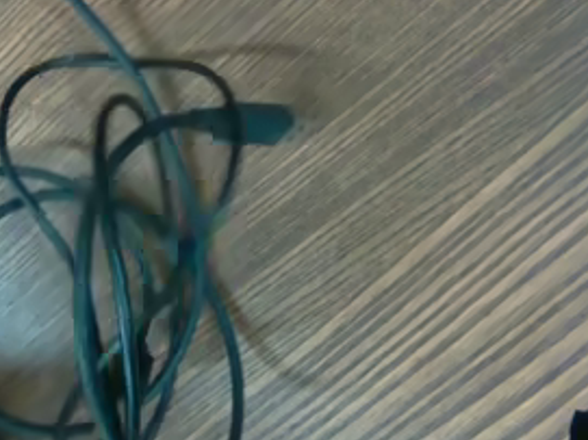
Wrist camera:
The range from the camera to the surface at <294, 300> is 242 millimeters.
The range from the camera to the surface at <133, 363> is 249 millimeters.
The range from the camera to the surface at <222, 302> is 247 millimeters.
